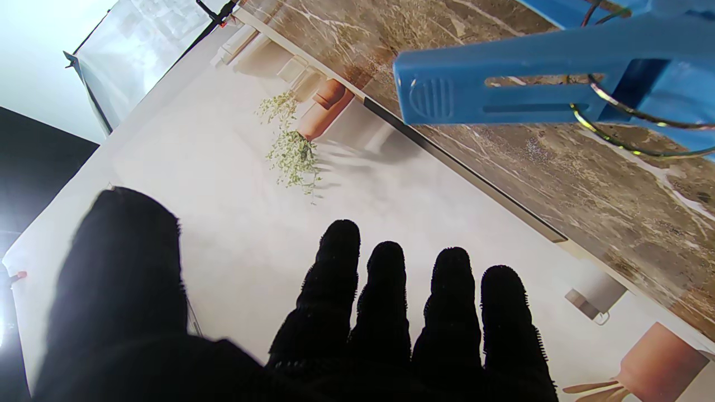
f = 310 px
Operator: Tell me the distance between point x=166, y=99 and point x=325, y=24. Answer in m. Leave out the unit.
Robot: 0.842
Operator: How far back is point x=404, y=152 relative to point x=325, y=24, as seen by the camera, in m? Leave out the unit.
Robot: 0.216
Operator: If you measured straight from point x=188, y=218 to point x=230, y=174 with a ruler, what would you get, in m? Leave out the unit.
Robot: 0.162
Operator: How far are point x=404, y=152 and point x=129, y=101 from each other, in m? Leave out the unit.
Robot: 1.964
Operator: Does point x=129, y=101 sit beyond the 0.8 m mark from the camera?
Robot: yes
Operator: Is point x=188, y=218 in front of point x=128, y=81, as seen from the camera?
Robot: yes
